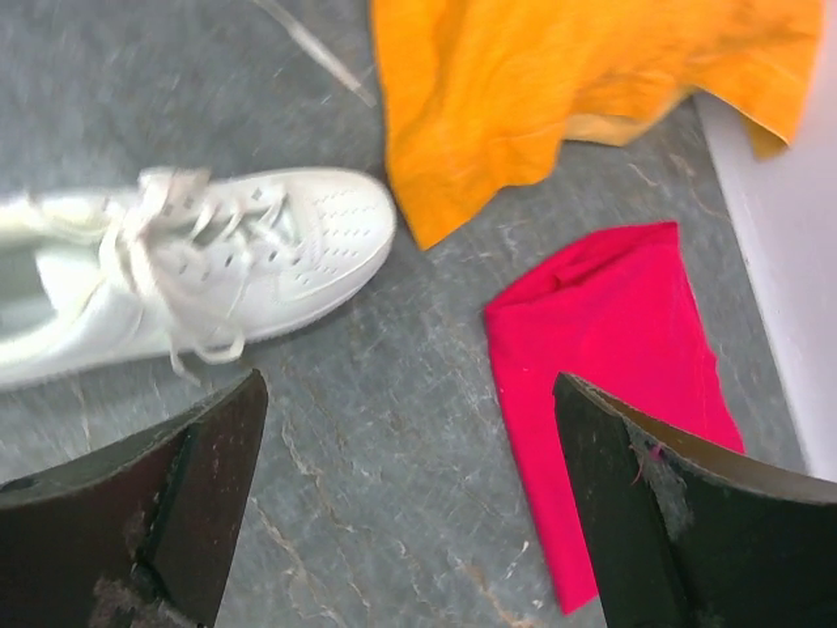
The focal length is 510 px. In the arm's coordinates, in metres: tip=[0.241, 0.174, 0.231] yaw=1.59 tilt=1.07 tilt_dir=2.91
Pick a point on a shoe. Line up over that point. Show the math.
Shoe: pixel (178, 264)
Going straight down, the gripper lands at: (278, 392)
Offset right in the picture: about -0.065 m
Offset up in the picture: about 0.058 m
Picture right, in the arm's axes = (cos(yaw), sin(yaw)) = (cos(1.59), sin(1.59)) = (-0.019, 1.000)
Picture up, in the arm's axes = (-sin(yaw), cos(yaw)) = (-1.000, -0.019)
Move = offset right * picture right + offset up * picture up = -0.065 * (-0.019, 1.000) + 0.058 * (-1.000, -0.019) = (-0.057, -0.066) m
Target = tip + move = (0.241, 0.174) + (-0.057, -0.066) = (0.184, 0.108) m
Length of the move = sqrt((-0.057)^2 + (-0.066)^2) = 0.087 m
Lined up before moving (within 0.02 m)? 0.087 >= 0.02, so no
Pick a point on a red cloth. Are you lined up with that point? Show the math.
Red cloth: pixel (606, 314)
Going straight down, the gripper lands at: (278, 392)
Offset right in the picture: about 0.273 m
Offset up in the picture: about 0.066 m
Picture right, in the arm's axes = (cos(yaw), sin(yaw)) = (cos(1.59), sin(1.59)) = (-0.019, 1.000)
Picture up, in the arm's axes = (-sin(yaw), cos(yaw)) = (-1.000, -0.019)
Move = offset right * picture right + offset up * picture up = 0.273 * (-0.019, 1.000) + 0.066 * (-1.000, -0.019) = (-0.071, 0.272) m
Target = tip + move = (0.241, 0.174) + (-0.071, 0.272) = (0.170, 0.446) m
Length of the move = sqrt((-0.071)^2 + 0.272^2) = 0.281 m
Lined up (within 0.02 m)? 0.281 >= 0.02, so no
